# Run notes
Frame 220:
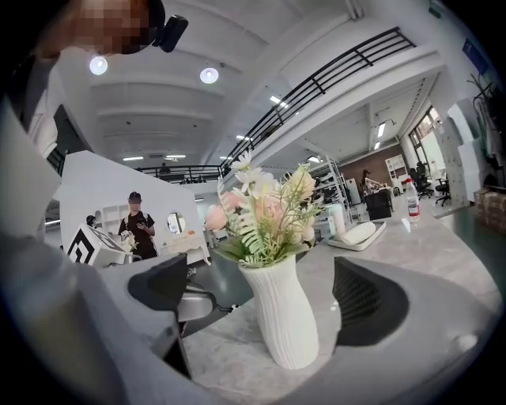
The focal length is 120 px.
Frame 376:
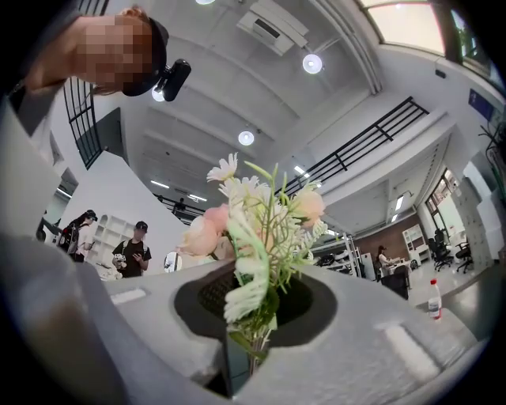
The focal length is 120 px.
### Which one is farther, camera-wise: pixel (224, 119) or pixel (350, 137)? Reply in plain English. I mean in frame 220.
Of pixel (224, 119) and pixel (350, 137), the one farther from the camera is pixel (224, 119).

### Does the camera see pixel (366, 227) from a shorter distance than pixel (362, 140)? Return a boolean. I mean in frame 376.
False

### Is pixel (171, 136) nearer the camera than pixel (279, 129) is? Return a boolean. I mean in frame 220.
False

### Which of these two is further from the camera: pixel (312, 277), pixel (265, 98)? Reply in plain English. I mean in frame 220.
In terms of distance to the camera, between pixel (312, 277) and pixel (265, 98) the larger belongs to pixel (265, 98).

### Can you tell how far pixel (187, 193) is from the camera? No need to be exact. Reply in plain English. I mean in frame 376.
Relative to the camera, pixel (187, 193) sits at a depth of 7.9 m.

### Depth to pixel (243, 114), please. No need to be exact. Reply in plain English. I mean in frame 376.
In camera coordinates, pixel (243, 114) has a depth of 4.3 m.

